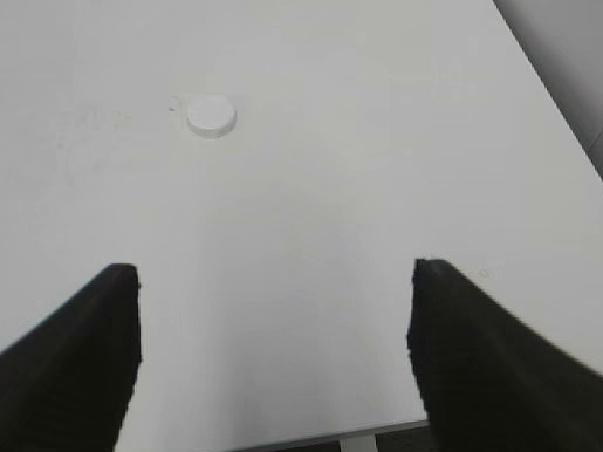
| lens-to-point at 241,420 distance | 34.0cm |
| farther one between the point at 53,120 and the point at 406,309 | the point at 53,120 |
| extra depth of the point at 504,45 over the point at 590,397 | 45.5cm |
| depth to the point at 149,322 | 36.8cm |
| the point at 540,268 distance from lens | 40.4cm |
